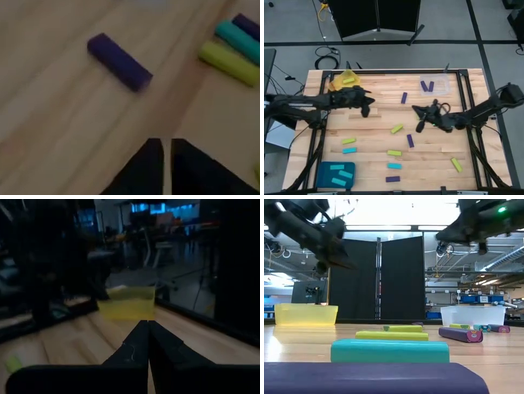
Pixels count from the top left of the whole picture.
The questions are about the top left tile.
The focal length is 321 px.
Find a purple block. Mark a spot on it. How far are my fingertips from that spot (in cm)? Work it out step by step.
Where the fingertips would meet: pixel (166, 153), depth ~ 11.0 cm
Purple block: pixel (119, 62), depth ~ 33.0 cm
Forward = object depth - fingertip depth = 33.0 - 11.0 = 22.0 cm
Right of the fingertips ~ -2.8 cm
Down from the fingertips ~ -5.5 cm
Straight-line distance = sqrt(forward**2 + right**2 + down**2) = sqrt(22.0**2 + (-2.8)**2 + (-5.5)**2) = 22.8 cm
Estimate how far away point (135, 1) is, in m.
0.425
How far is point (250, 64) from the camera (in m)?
0.378
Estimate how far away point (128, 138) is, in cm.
29.3
